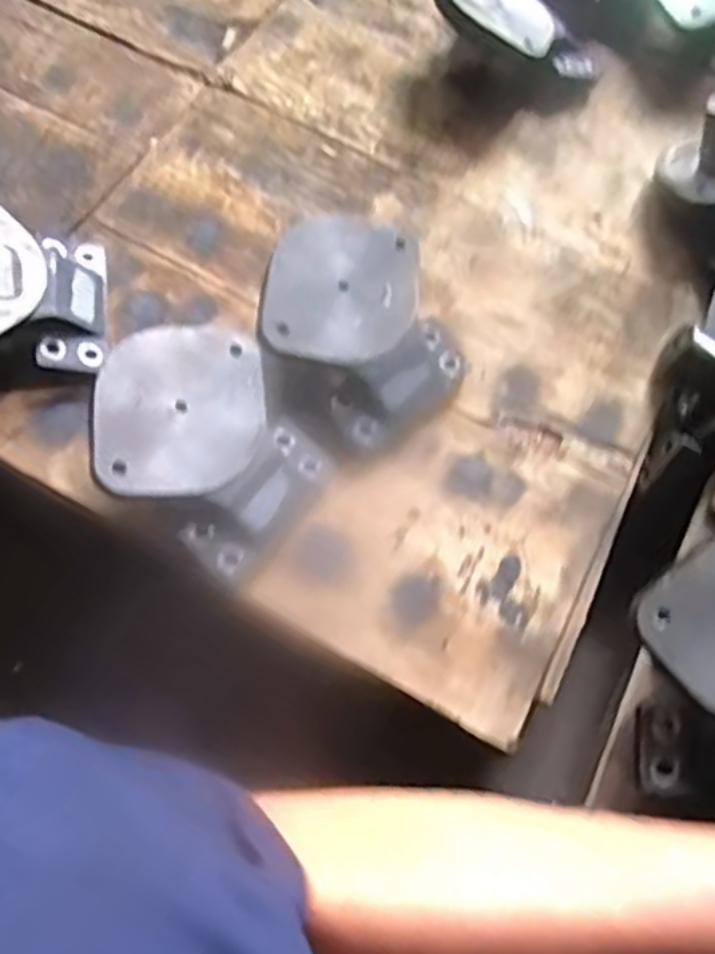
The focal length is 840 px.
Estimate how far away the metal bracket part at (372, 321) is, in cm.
75.7
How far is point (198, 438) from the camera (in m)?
0.636
